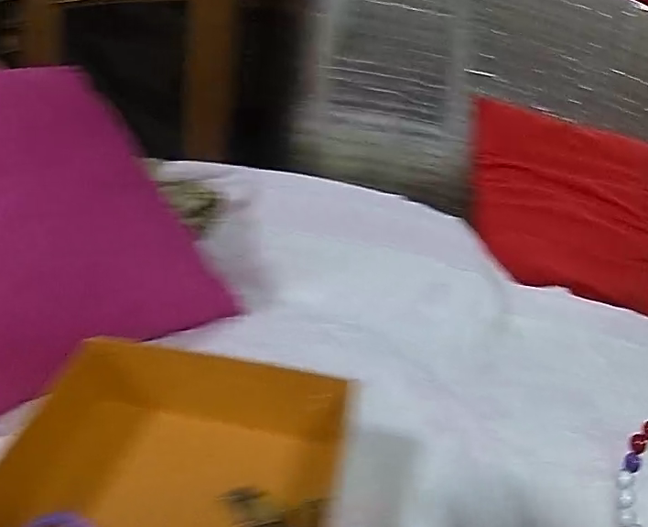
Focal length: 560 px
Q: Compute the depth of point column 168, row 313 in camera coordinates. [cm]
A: approx. 53.1 cm
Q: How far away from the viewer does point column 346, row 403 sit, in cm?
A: approx. 35.8 cm
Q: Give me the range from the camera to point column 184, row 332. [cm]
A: approx. 54.9 cm
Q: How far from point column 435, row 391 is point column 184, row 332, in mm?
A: approx. 251 mm
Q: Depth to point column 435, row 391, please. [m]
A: approx. 0.488 m
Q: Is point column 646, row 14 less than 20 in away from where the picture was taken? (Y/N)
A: N
